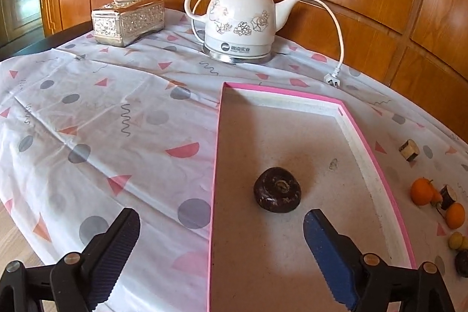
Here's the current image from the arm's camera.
which of the dark round fruit located at column 278, row 192 and the silver tissue box located at column 136, row 15 does the camera see from farther away
For the dark round fruit located at column 278, row 192 versus the silver tissue box located at column 136, row 15, the deeper object is the silver tissue box.
the dark round fruit located at column 278, row 192, width
The dark round fruit located at column 278, row 192 is approximately 4.4 cm in width.
What depth does the camera see the white kettle located at column 242, row 19 at?
The picture puts the white kettle located at column 242, row 19 at a depth of 38.0 cm.
